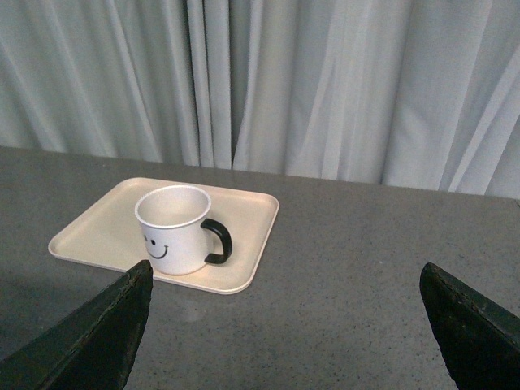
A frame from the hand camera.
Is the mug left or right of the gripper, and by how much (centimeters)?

13.6 cm to the left

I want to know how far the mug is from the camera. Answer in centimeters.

46.7 cm

